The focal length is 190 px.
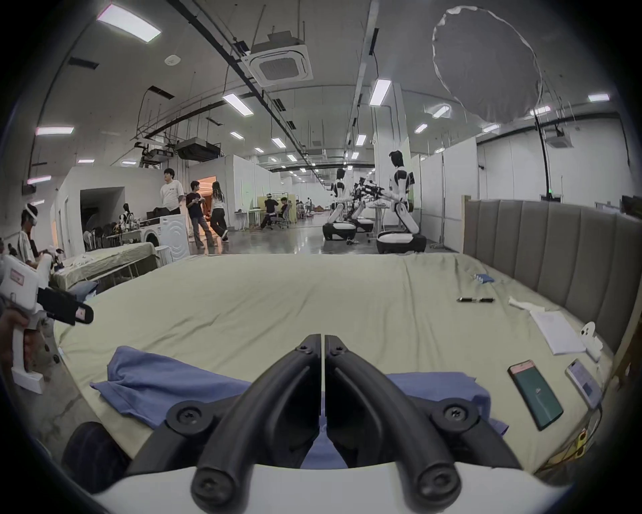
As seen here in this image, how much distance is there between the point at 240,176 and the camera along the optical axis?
680.2 centimetres

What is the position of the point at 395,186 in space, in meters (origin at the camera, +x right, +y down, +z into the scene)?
(1.018, -0.973, 2.363)

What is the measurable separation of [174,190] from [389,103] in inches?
261.17

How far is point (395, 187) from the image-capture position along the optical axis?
2.368 metres

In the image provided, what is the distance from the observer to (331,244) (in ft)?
12.567

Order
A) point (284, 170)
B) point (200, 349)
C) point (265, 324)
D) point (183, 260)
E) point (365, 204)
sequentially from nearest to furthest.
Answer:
point (200, 349) < point (265, 324) < point (183, 260) < point (365, 204) < point (284, 170)

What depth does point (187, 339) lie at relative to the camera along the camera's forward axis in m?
0.353

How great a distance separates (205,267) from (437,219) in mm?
3707

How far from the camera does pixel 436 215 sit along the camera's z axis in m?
3.172

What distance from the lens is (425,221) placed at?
3707mm

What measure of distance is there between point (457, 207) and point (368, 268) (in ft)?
8.759

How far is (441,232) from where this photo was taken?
10.018 feet

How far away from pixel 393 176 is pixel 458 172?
3.787ft

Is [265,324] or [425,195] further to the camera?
[425,195]

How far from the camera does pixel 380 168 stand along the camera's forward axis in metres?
5.472

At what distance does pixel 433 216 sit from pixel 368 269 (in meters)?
3.292

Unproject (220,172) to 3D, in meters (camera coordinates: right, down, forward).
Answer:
(-3.975, -3.376, 6.392)

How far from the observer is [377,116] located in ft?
16.281

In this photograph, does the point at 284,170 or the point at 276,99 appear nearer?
the point at 276,99

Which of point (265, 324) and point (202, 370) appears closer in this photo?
point (202, 370)

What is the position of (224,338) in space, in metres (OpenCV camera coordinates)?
(-0.221, 0.186, 0.375)

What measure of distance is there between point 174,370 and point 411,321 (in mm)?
532

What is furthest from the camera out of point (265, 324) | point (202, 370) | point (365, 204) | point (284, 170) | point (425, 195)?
point (284, 170)
